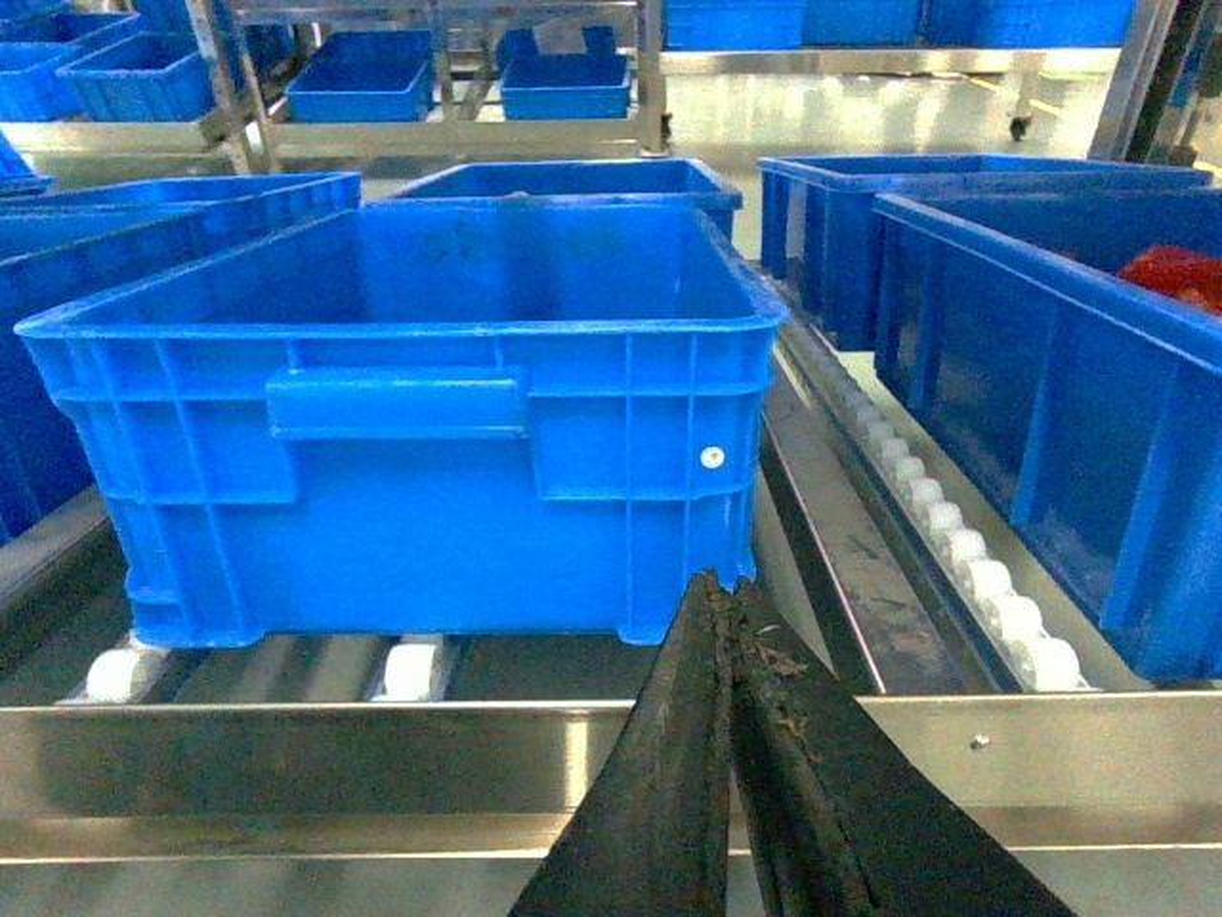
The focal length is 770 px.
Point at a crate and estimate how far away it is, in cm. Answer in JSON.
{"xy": [421, 421], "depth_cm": 30.4}
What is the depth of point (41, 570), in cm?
42.8
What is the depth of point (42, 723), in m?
0.306
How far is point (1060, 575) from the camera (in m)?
0.422
